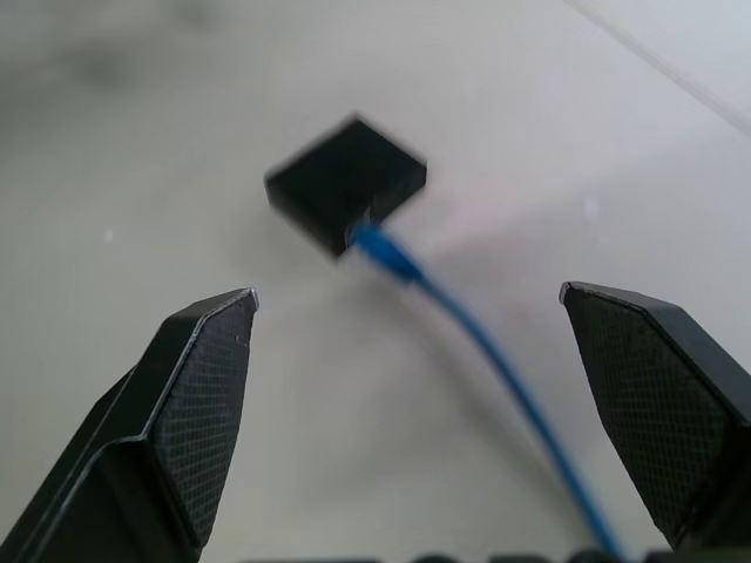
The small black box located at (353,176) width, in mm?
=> 52
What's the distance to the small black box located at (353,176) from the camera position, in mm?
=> 182
